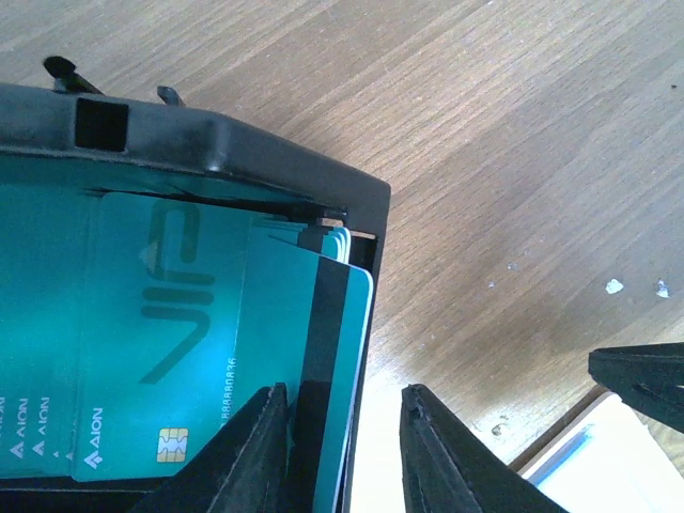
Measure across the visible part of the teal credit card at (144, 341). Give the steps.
Real size ≈ 4.0 cm
Opposite edges: (83, 334), (233, 352)
Size in pixels = √((233 - 83)² + (352 - 334)²) = 151 px
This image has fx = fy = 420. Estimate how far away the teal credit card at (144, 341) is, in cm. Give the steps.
Depth = focal length · real size / size in pixels = 420 · 4.0 / 151 = 11.1 cm
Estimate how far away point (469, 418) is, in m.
0.16
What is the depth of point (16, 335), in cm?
11.1
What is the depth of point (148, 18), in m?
0.13
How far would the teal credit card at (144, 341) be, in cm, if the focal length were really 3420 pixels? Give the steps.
Depth = focal length · real size / size in pixels = 3420 · 4.0 / 151 = 90.6 cm
